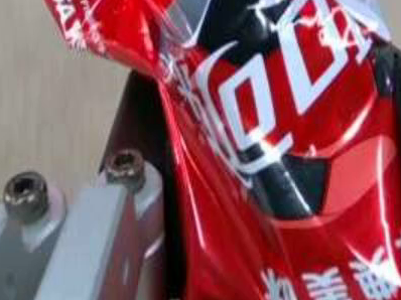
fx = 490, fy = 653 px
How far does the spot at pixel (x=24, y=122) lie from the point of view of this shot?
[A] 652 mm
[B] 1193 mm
[A] 652 mm

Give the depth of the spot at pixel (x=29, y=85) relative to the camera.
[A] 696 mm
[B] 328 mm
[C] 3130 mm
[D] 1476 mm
[A] 696 mm

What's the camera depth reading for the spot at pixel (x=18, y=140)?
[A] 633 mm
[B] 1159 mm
[A] 633 mm

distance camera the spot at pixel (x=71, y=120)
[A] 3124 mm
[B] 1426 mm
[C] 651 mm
[C] 651 mm

